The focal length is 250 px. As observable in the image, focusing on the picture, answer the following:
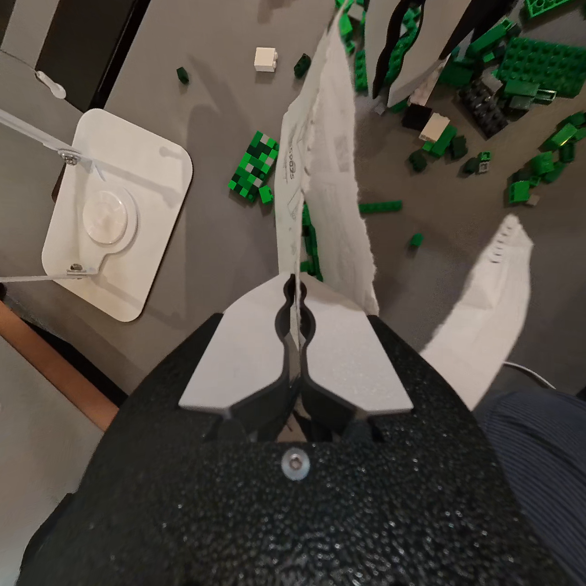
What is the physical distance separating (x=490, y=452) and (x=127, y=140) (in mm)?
398

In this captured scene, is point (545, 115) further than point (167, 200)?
No

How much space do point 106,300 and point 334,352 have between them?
34.8 centimetres

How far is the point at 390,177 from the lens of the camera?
0.238 metres

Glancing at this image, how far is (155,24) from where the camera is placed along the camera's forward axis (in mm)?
272

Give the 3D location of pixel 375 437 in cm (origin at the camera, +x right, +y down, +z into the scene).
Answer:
(2.0, 3.5, 5.9)

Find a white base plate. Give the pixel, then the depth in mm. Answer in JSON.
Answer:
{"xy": [117, 215], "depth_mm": 293}

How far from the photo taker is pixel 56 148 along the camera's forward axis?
274 millimetres

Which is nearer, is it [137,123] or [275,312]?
[275,312]

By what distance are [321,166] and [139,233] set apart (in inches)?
11.22

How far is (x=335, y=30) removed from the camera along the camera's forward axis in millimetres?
89

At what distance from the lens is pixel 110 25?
0.929ft

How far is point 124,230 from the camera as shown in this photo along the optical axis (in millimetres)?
295

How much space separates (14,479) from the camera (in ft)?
1.058

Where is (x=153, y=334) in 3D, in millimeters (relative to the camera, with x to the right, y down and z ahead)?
(-177, 53, 312)

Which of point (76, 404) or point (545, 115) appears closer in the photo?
point (545, 115)

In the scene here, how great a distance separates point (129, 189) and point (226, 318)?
0.973ft

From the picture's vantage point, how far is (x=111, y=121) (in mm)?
290
